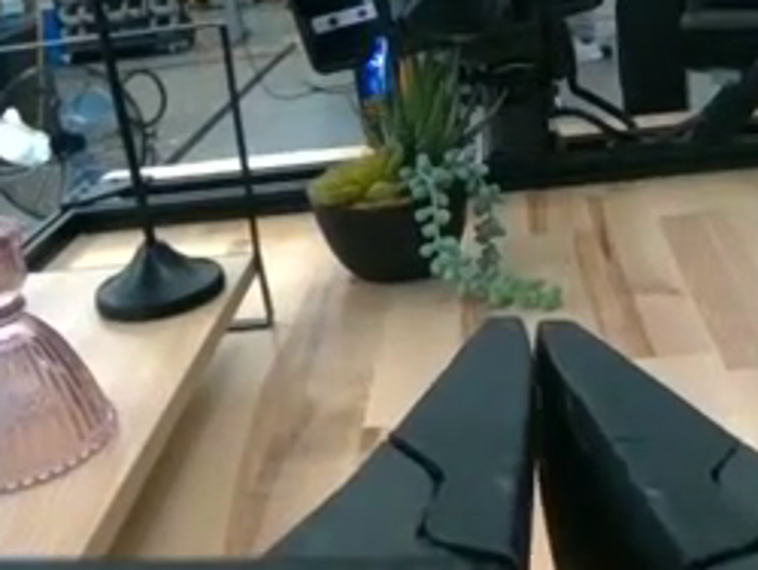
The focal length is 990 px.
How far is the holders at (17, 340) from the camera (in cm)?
37.4
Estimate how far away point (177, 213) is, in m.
0.815
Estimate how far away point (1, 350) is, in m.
0.383
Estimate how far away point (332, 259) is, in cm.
70.0
